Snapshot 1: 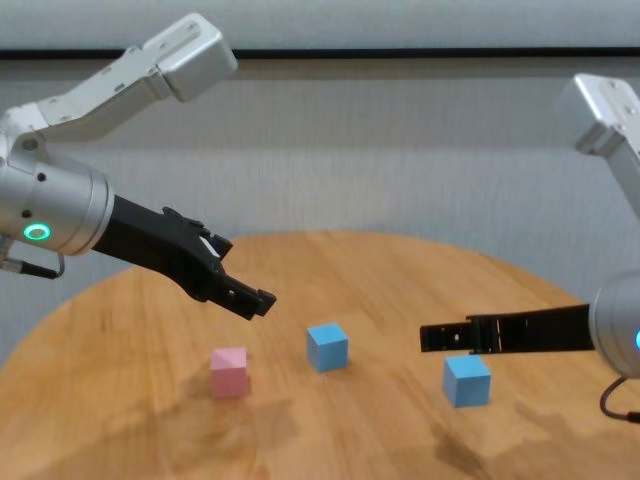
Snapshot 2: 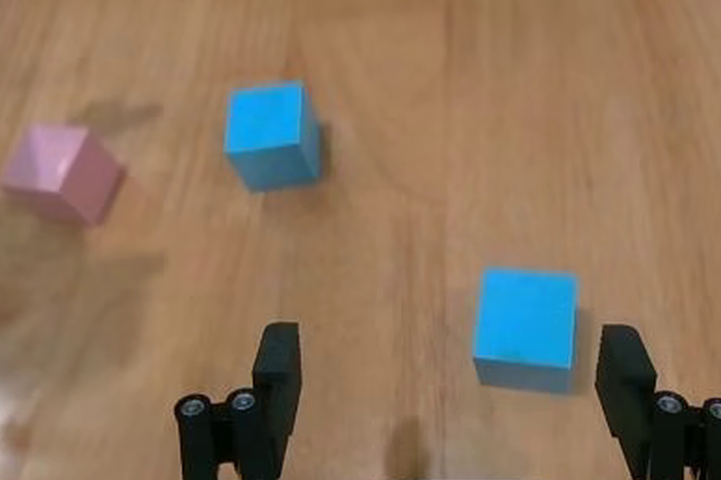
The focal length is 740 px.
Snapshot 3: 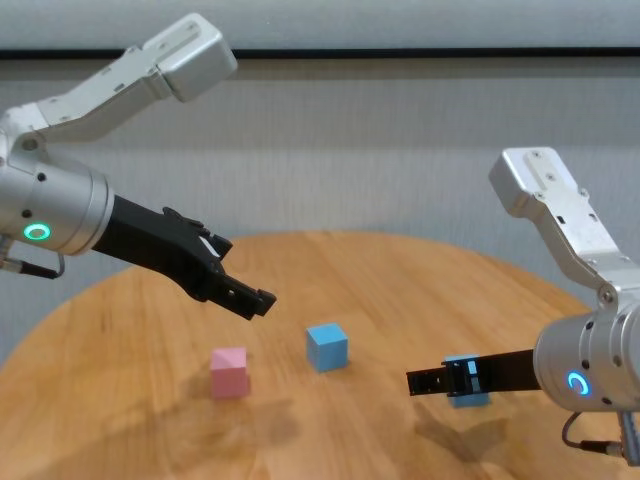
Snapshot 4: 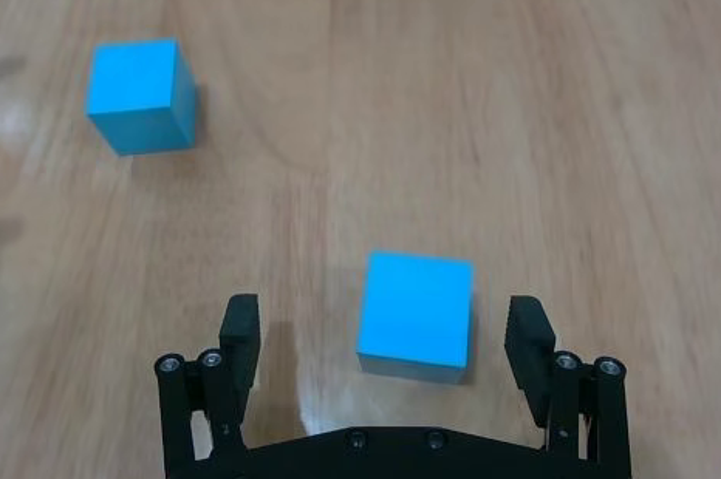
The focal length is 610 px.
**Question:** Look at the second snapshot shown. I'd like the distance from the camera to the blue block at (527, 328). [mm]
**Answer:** 224 millimetres

